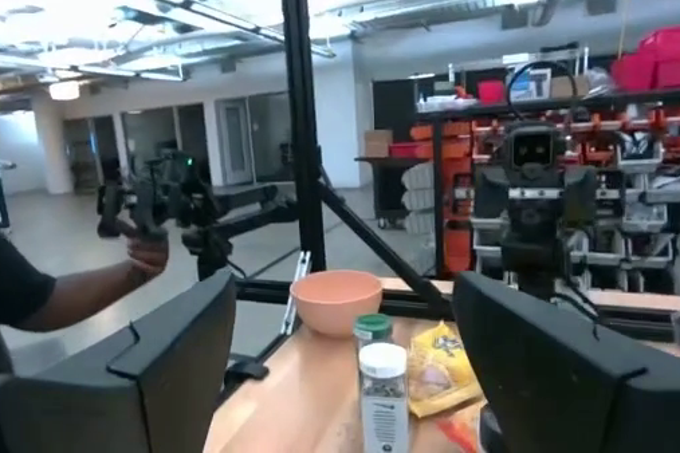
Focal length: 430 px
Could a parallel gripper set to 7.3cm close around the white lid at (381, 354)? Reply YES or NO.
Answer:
YES
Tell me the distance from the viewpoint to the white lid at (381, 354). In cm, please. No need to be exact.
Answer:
42cm
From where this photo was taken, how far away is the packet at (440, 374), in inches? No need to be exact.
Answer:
19in
